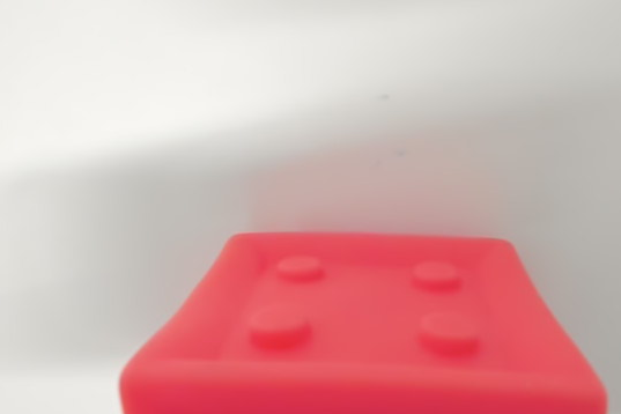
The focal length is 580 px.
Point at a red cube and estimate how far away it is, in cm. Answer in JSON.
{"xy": [339, 376], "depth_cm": 6.8}
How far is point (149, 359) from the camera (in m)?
0.07
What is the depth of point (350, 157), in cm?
11.5
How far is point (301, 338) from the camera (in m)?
0.07
